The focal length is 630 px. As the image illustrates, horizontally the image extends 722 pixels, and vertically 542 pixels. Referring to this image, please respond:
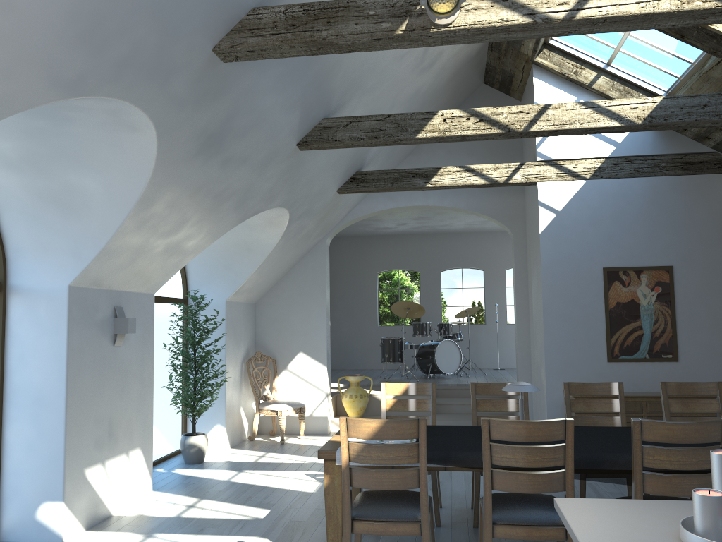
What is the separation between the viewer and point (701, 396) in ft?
21.0

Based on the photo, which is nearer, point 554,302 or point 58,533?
point 58,533

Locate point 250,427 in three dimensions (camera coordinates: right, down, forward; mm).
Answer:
(-1496, 2118, 8479)

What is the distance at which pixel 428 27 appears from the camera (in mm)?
3444

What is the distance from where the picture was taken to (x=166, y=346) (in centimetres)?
685

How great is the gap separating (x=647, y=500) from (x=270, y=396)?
265 inches

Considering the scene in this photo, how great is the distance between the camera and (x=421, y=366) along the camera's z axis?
37.6 ft

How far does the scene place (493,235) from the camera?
13551 millimetres

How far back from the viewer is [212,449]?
7.57m

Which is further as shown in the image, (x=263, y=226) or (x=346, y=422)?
(x=263, y=226)

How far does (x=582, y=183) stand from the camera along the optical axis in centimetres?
710

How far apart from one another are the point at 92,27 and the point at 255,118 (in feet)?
6.05

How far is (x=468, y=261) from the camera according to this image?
13.6 m

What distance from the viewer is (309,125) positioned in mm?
5465

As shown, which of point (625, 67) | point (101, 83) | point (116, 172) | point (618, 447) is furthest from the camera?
point (625, 67)

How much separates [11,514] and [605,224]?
6.25 m

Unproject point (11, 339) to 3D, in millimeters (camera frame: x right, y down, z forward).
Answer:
(-2555, 503, 4573)

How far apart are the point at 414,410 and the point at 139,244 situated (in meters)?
2.59

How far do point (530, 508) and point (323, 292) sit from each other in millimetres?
5649

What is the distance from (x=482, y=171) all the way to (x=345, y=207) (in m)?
1.98

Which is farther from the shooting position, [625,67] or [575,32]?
[625,67]

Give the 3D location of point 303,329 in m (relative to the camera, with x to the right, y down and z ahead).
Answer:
(-0.80, 0.82, 8.73)

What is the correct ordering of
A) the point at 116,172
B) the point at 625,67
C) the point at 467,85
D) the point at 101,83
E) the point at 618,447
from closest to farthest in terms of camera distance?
the point at 101,83
the point at 618,447
the point at 116,172
the point at 625,67
the point at 467,85
